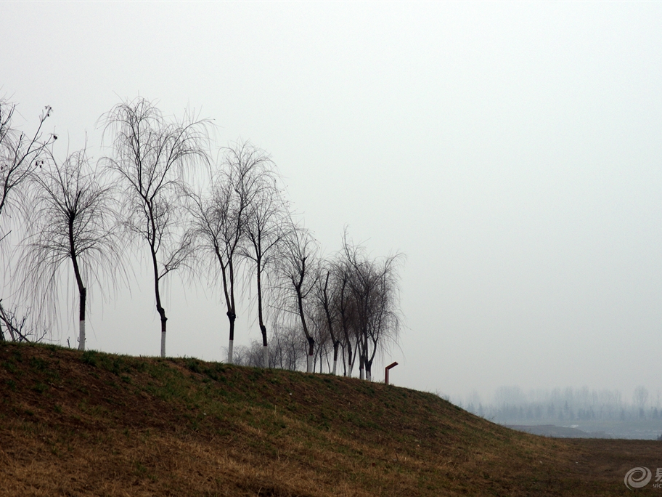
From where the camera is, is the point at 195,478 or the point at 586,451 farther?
the point at 586,451

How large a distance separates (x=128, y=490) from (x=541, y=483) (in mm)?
11397

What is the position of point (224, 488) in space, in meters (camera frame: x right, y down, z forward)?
(-1.85, 4.17, 9.73)

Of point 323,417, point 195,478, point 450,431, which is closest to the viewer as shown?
point 195,478

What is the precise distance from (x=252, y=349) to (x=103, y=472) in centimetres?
6671

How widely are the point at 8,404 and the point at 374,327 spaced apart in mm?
31451

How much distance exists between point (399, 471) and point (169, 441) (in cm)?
606

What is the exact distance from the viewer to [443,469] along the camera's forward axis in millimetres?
15749

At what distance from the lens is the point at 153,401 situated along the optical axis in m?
13.8

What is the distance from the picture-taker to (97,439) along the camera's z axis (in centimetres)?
1039

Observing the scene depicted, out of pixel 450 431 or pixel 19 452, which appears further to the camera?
pixel 450 431

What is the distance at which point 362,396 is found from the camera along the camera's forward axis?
23.6 meters

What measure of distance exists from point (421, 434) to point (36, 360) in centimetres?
1347

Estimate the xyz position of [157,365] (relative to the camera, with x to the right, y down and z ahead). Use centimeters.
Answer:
(-522, 352, 1679)

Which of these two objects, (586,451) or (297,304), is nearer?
(586,451)

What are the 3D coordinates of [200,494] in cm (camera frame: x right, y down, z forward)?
(-214, 404, 920)

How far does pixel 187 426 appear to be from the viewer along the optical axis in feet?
42.3

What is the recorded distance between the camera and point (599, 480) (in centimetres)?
1592

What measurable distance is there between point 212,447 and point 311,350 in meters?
15.7

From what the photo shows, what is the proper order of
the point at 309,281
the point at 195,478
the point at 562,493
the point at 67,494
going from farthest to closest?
the point at 309,281, the point at 562,493, the point at 195,478, the point at 67,494

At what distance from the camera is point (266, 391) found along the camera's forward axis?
61.8 ft

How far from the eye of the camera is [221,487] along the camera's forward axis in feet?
31.9

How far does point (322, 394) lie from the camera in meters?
21.3
